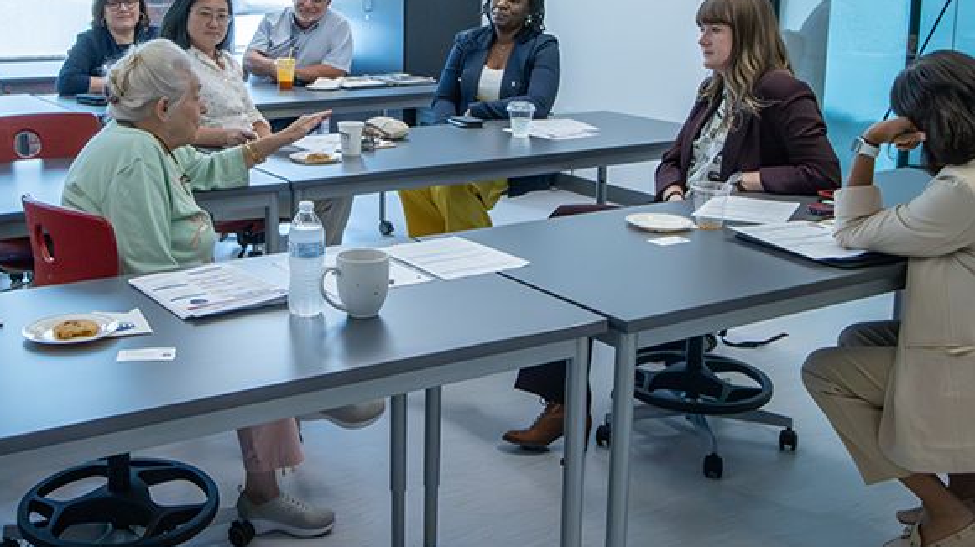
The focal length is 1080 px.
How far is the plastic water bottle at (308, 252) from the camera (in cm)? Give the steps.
Edge pixels: (307, 200), (305, 317)
Real size ≈ 21.5 cm
Size in the image = sqrt((307 - 305)^2 + (317 - 200)^2) = 117 px
Depth = focal length * real size / size in the image = 1080 * 21.5 / 117 = 198.5 cm
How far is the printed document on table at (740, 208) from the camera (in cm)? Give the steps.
Edge pixels: (695, 210), (795, 210)
Real size ≈ 27.3 cm
Size in the image = 795 - 695 = 100 px
Depth = focal length * real size / size in the image = 1080 * 27.3 / 100 = 294.8 cm
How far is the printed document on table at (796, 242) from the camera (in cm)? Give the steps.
Edge pixels: (733, 227), (872, 254)
Real size ≈ 34.8 cm
Size in the image = sqrt((872 - 733)^2 + (254 - 227)^2) = 142 px
Depth = focal length * real size / size in the image = 1080 * 34.8 / 142 = 264.7 cm
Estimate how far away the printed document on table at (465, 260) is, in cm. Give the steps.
Edge pixels: (385, 249), (528, 262)
Real size ≈ 32.5 cm
Size in the image = sqrt((528 - 385)^2 + (262 - 249)^2) = 144 px
Depth = focal length * real size / size in the image = 1080 * 32.5 / 144 = 243.8 cm
